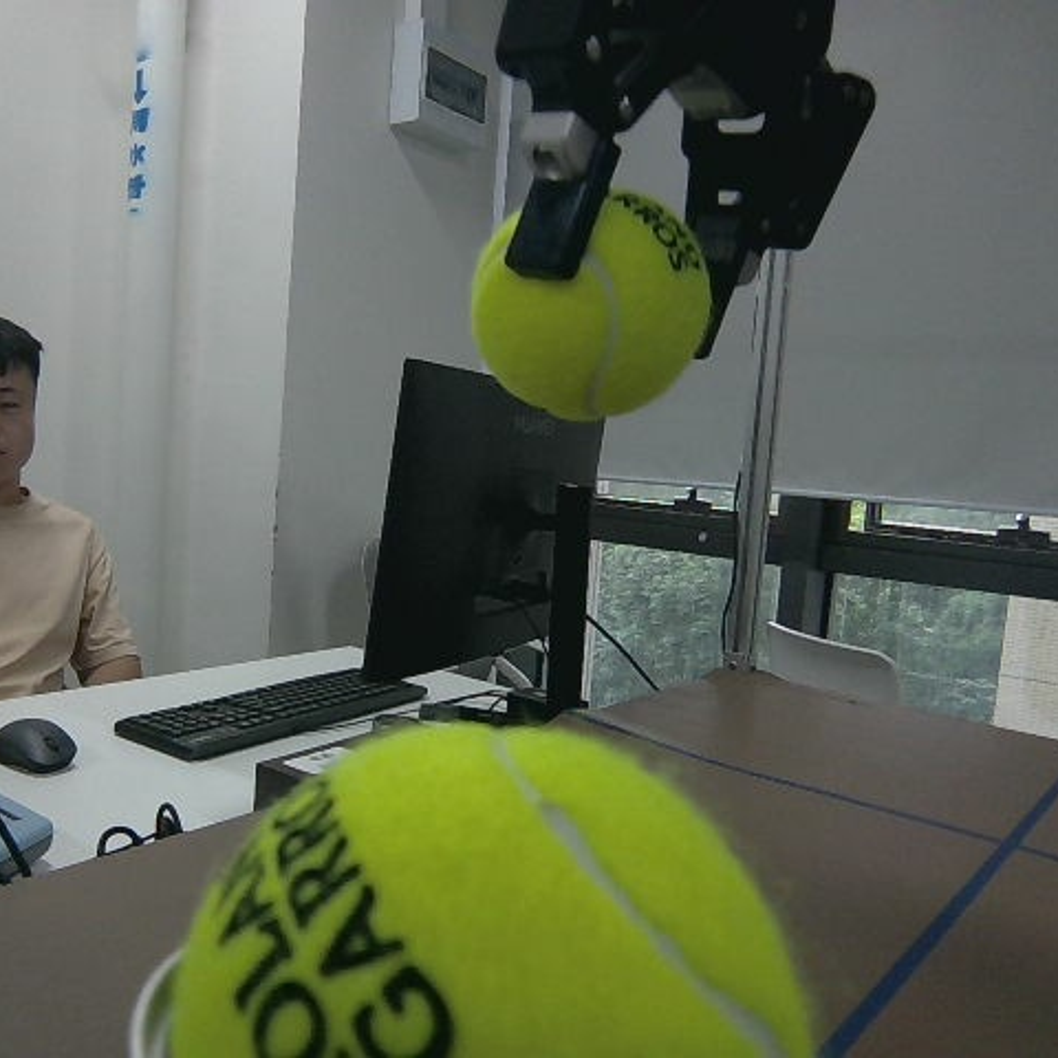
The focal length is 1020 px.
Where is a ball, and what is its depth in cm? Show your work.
Location: (594, 342)
Endpoints: (475, 335), (707, 283)
Apparent size = √((707 − 475)² + (335 − 283)²) = 238 px
Physical size ≈ 6.8 cm
Depth = focal length × physical size / apparent size = 1020 × 6.8 / 238 = 29.1 cm
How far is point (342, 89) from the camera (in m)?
2.380
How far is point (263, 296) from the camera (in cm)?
236.8
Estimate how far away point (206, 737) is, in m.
1.165
